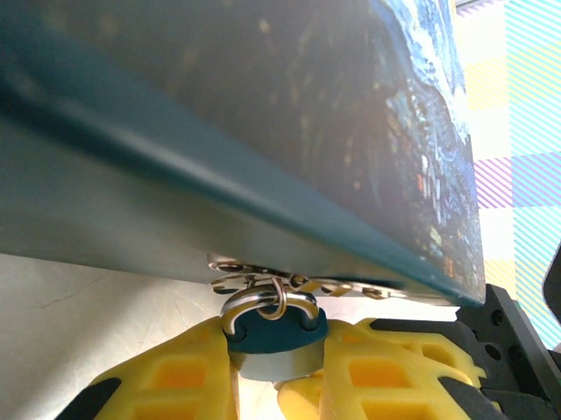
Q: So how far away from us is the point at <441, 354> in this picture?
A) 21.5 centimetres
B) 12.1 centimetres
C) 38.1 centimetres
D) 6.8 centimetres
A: B)
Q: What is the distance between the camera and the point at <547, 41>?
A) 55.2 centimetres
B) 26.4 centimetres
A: A)
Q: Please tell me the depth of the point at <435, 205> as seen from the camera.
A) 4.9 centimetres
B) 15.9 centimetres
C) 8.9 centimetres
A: C)
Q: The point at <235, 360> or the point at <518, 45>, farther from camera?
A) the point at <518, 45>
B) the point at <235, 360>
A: A)
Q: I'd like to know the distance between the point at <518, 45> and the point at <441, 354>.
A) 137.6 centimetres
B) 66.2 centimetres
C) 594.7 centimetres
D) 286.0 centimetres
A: B)
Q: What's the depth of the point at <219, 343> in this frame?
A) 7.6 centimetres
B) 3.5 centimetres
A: A)
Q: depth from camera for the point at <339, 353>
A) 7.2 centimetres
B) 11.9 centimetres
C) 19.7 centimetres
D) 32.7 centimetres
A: A)
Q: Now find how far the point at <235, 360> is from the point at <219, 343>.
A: 0.8 centimetres
